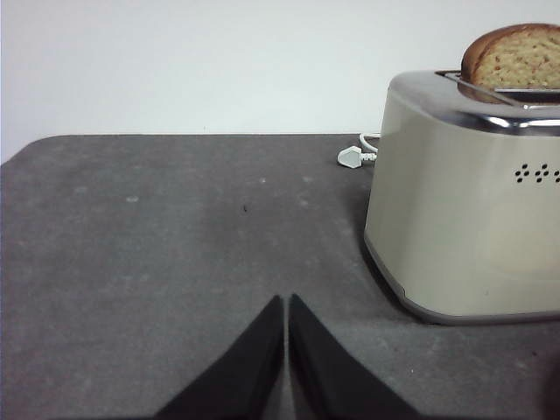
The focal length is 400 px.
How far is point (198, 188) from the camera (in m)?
0.551
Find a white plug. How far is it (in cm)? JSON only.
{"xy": [351, 158], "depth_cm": 63.0}
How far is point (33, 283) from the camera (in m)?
0.370
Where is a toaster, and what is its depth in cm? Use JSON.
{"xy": [472, 201], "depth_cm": 26.7}
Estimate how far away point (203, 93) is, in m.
0.709
